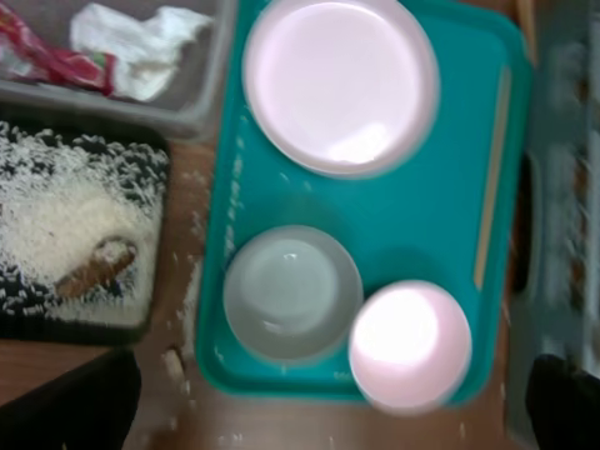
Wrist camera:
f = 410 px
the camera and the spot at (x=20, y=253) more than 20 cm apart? Yes
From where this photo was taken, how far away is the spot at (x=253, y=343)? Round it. 37 cm from the camera.
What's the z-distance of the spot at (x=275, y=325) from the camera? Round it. It's roughly 40 cm from the lens.
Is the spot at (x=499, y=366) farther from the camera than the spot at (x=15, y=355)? Yes
